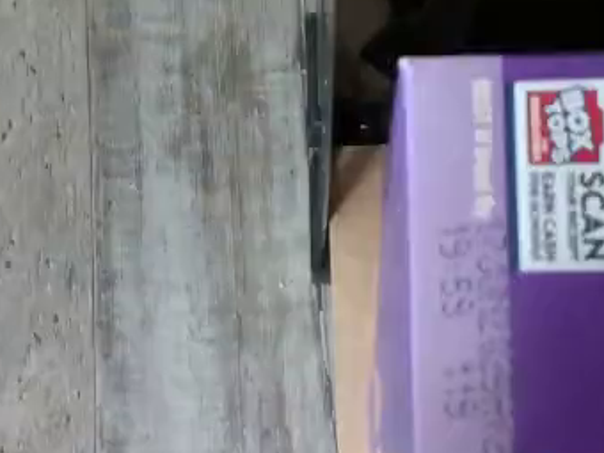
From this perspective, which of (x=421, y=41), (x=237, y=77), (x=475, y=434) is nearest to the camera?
(x=475, y=434)

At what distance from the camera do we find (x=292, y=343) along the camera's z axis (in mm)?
408

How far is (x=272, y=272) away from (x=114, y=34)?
117mm

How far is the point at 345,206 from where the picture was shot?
344 millimetres

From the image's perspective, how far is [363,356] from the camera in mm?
330

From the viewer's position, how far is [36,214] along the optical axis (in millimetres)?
420

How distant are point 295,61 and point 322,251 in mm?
97

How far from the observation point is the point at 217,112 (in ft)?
1.41

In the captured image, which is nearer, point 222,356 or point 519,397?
point 519,397

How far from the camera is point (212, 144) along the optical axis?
1.402 feet

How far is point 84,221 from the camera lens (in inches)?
16.50

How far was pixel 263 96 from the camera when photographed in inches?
17.02

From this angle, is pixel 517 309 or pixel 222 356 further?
pixel 222 356

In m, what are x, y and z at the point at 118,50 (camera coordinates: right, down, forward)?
(-0.074, -0.071, 0.436)

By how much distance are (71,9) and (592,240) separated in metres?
0.34

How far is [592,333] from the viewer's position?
13.1 cm

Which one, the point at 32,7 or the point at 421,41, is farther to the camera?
the point at 32,7

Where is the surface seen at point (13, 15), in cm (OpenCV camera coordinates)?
(-11.7, -8.5, 43.9)

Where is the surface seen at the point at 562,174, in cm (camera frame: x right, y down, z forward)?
(3.3, -0.6, 13.6)

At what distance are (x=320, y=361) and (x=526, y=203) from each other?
0.28 meters

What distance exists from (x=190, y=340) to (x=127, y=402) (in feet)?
0.11

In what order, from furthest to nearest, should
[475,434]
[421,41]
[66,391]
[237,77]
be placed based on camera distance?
[237,77]
[66,391]
[421,41]
[475,434]

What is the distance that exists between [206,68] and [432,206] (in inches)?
12.19
